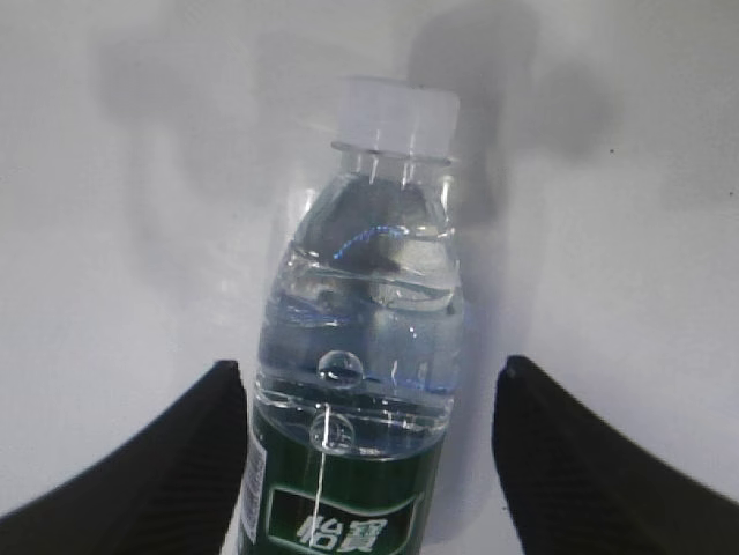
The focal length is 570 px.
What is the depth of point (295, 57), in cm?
18.1
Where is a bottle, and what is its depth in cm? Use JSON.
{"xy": [360, 341], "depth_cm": 14.6}
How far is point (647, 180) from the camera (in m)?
0.17
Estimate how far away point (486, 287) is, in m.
0.19
